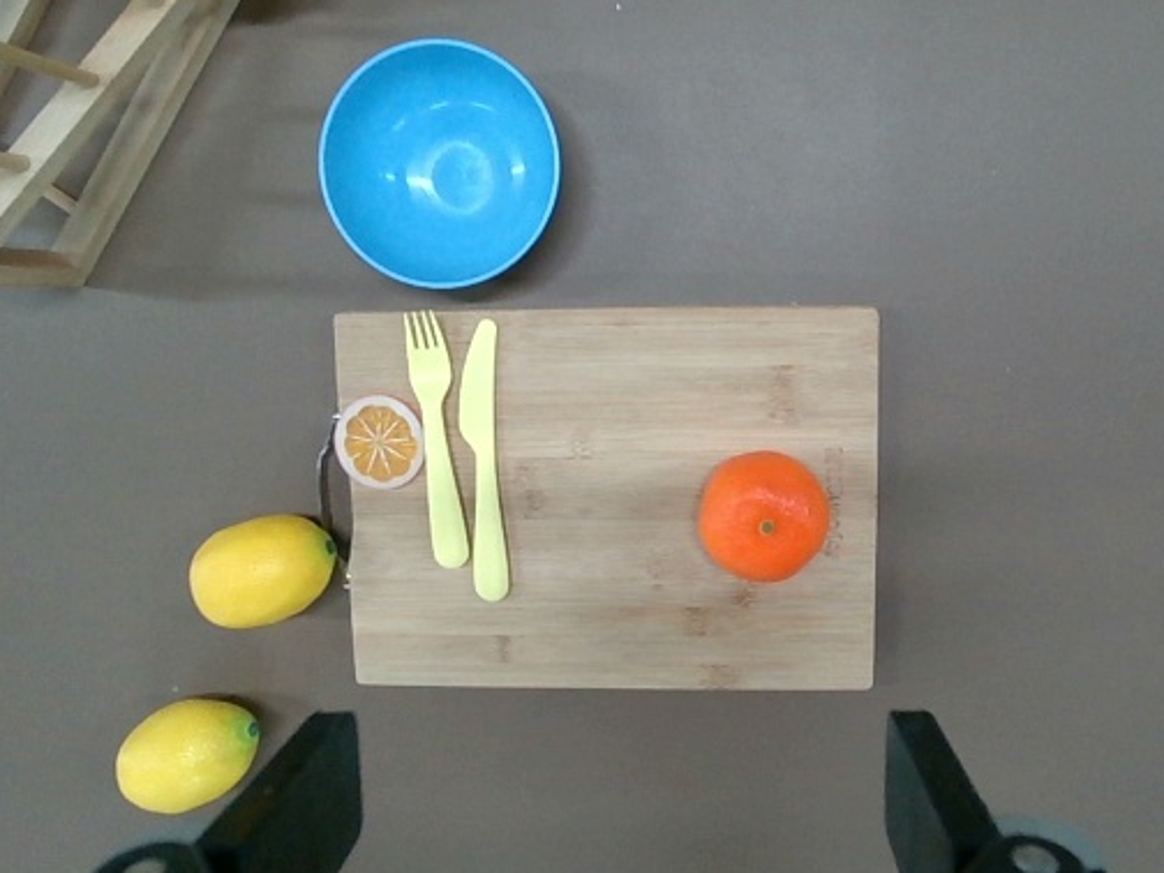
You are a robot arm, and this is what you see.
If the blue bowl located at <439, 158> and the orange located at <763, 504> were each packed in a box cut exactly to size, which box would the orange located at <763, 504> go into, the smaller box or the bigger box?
the smaller box
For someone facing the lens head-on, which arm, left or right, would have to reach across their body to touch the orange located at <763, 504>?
right
